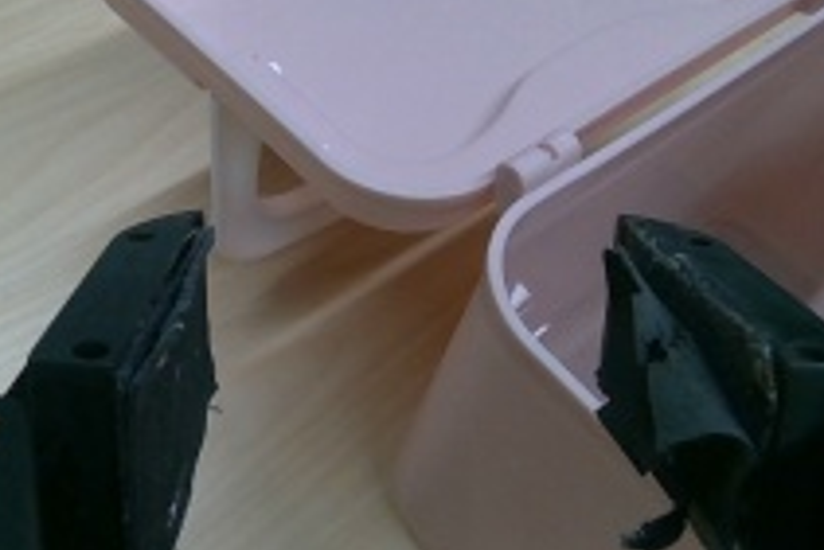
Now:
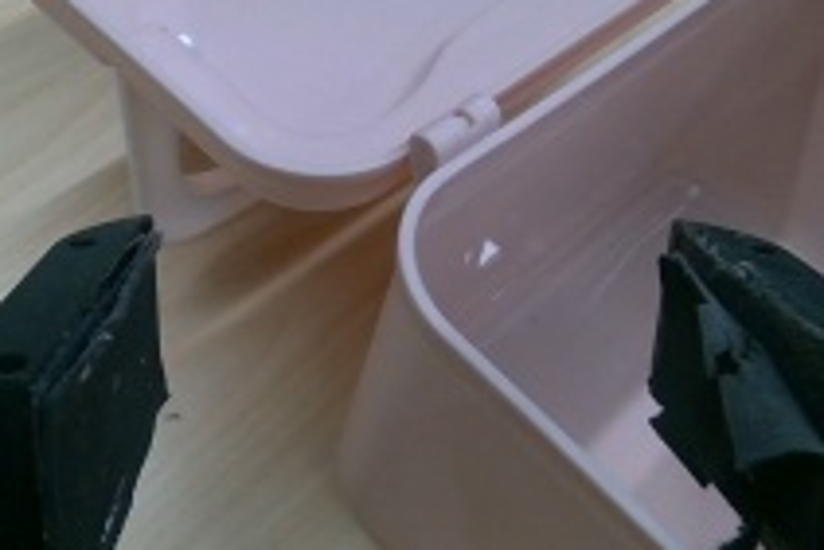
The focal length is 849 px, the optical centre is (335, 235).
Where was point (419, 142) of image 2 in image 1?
[506, 170]
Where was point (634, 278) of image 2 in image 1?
hidden
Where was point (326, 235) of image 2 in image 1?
[382, 262]
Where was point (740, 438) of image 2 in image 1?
on the gripper
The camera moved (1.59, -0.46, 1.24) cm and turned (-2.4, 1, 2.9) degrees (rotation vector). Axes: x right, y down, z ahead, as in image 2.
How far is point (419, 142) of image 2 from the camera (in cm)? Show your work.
Match in image 1: (506, 170)
Lens distortion: small
Without the rotation = (506, 170) rotated by (2.4, -1, -2.9) degrees = (487, 126)
Disparity in x = 487 - 419 = 68 px
Pixels from centre = 487 - 335 = 152 px
Depth = (focal length * move right - pixels from centre * move ahead) / disparity = (849 * 1.59 - 152 * 1.24) / 68 = (1349.91 - 188.48) / 68 = 1161.43 / 68 = 17.1 cm
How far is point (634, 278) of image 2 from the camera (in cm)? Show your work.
Match in image 1: hidden, so can't triangulate
Estimated depth ≈ 31.9 cm
